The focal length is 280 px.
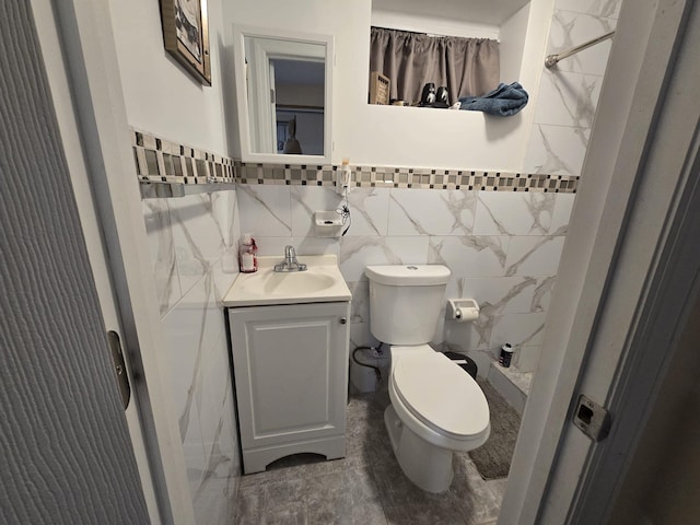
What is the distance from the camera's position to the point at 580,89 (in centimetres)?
157

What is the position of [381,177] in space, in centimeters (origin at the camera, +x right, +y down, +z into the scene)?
(17, -46, 153)

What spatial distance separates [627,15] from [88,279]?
70cm

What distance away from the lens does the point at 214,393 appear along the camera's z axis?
3.00ft

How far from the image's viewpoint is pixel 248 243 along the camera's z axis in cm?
144

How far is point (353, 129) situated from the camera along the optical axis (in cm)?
146

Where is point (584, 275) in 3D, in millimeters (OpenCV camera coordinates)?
(342, 18, 412)

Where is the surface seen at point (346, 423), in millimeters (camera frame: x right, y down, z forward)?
(-20, 845, 1481)

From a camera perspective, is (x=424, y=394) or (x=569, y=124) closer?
(x=424, y=394)

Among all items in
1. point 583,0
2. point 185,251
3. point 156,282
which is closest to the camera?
point 156,282

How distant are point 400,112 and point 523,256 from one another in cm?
115

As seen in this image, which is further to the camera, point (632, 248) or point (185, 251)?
point (185, 251)

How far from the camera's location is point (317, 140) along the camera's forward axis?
142 cm

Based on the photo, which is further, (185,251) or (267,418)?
(267,418)

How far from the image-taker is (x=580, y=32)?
1487 millimetres

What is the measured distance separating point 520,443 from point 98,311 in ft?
2.29

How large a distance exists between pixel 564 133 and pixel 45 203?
84.4 inches

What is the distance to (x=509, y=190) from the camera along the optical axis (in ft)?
5.40

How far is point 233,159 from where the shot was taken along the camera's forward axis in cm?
140

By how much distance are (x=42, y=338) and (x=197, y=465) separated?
25.7 inches

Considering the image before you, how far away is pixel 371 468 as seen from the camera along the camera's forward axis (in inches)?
52.6

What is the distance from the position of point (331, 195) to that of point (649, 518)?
144cm

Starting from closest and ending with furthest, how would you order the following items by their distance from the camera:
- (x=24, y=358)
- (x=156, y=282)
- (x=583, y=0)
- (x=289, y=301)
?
(x=24, y=358)
(x=156, y=282)
(x=289, y=301)
(x=583, y=0)
